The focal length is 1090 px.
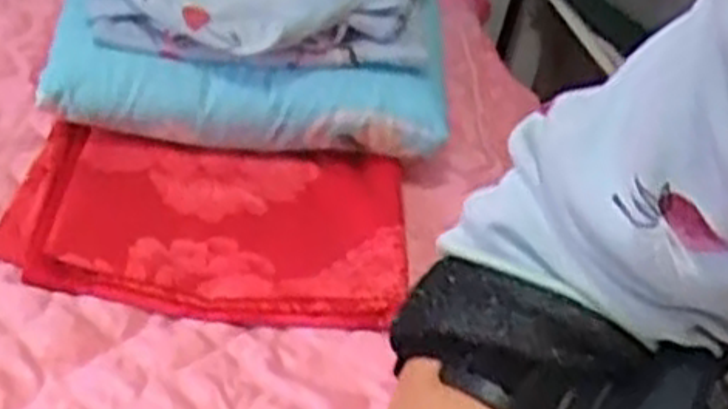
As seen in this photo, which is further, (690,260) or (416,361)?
(416,361)

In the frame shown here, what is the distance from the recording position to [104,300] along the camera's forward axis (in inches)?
31.87

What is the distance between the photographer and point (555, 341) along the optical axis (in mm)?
367

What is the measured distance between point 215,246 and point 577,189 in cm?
53.4

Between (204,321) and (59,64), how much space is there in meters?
0.25

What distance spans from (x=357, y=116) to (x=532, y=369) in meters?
0.55

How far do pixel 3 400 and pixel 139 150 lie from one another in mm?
276

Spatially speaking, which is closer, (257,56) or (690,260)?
(690,260)

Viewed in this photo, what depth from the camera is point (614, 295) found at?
0.37 m

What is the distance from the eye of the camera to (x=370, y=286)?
822 millimetres

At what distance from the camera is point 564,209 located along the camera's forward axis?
35.4 cm

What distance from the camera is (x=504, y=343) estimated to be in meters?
0.37

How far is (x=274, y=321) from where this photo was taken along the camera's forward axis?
819 millimetres

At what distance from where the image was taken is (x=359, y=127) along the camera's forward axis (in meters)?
0.91

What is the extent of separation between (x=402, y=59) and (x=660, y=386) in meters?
0.58

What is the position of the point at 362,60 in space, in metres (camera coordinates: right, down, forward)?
(-0.001, -0.120, 0.912)

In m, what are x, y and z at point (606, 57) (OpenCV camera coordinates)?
(0.307, -0.187, 1.415)

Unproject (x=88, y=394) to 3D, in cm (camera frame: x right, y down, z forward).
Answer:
(-18.8, 13.0, 73.3)

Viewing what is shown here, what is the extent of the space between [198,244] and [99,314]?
9.8 centimetres

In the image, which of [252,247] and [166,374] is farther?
[252,247]

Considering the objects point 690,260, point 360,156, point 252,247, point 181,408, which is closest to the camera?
point 690,260

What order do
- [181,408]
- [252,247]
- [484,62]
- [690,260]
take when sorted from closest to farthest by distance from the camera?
1. [690,260]
2. [181,408]
3. [252,247]
4. [484,62]

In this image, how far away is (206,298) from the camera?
816mm
